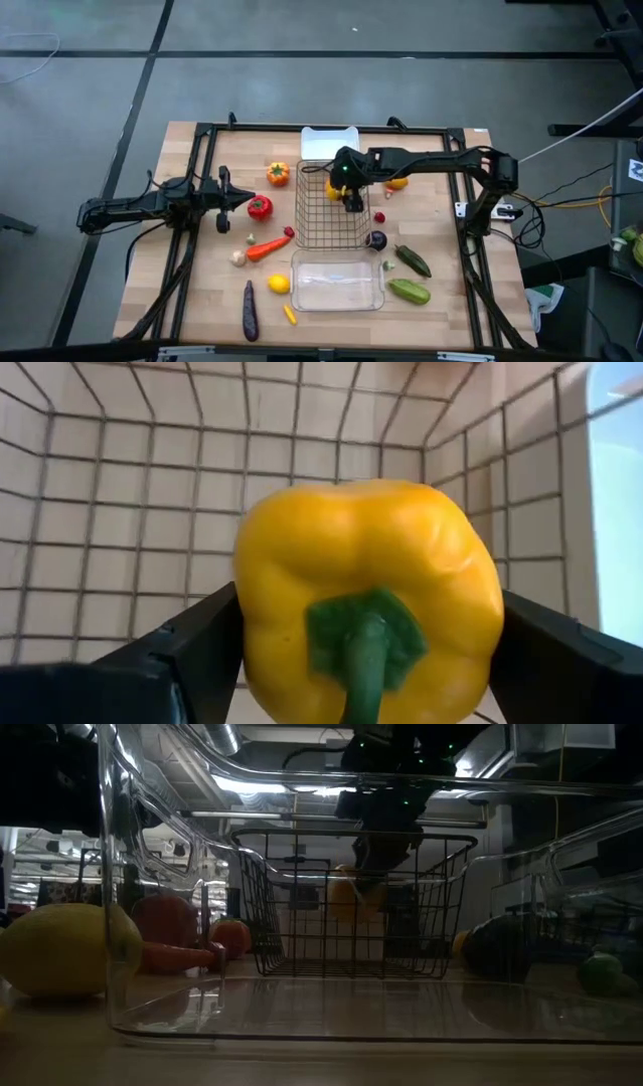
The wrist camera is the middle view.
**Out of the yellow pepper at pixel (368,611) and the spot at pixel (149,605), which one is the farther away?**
the spot at pixel (149,605)

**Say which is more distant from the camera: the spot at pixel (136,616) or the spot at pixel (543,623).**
the spot at pixel (136,616)

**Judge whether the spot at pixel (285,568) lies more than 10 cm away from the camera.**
no

